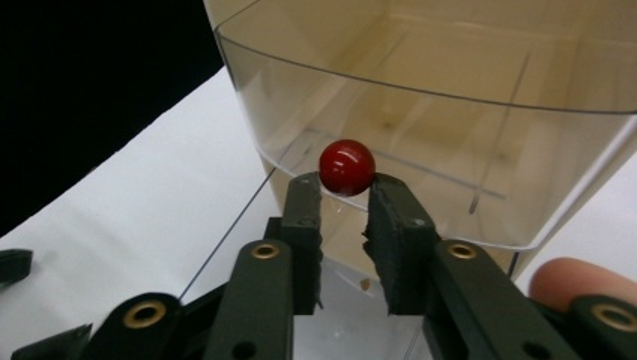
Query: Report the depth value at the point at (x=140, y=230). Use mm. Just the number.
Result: 268
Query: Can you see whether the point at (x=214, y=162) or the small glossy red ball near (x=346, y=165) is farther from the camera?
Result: point at (x=214, y=162)
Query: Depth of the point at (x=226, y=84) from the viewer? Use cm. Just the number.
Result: 39.7
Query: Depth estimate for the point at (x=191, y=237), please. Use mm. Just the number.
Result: 257
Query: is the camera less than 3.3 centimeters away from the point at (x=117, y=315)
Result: no
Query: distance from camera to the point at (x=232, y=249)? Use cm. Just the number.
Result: 24.6
